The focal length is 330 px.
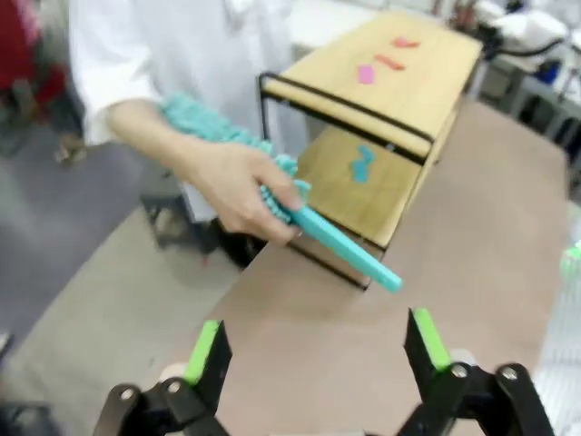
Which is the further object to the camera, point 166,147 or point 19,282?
point 19,282

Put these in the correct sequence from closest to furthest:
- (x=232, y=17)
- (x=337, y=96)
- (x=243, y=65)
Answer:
(x=337, y=96), (x=232, y=17), (x=243, y=65)

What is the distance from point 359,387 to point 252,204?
1.196 ft

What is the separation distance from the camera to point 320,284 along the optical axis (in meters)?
0.590

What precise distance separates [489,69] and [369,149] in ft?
10.111

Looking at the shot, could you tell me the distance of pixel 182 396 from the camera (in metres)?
0.087

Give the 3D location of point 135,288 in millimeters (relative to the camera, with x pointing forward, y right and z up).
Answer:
(1531, -810, -328)

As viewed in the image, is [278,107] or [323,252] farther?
[278,107]

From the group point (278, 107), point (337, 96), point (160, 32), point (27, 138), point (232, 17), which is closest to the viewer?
point (337, 96)

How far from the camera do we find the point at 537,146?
0.820 meters

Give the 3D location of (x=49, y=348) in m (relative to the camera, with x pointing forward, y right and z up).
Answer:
(1.331, -1.316, -0.668)

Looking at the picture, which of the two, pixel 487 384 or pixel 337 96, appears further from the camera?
pixel 337 96

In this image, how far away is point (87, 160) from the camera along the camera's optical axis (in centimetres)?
201.9

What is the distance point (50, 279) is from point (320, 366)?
1783mm

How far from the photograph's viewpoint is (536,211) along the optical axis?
2.228 ft

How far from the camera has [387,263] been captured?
2.001 feet

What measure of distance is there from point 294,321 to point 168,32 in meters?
0.530

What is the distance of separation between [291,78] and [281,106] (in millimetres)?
373

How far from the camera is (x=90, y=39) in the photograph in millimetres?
366

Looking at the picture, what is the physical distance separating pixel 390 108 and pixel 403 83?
65 millimetres

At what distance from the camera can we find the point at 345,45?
424 mm

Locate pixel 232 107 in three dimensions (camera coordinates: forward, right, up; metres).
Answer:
(0.622, -0.122, 0.232)

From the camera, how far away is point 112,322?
1.434m
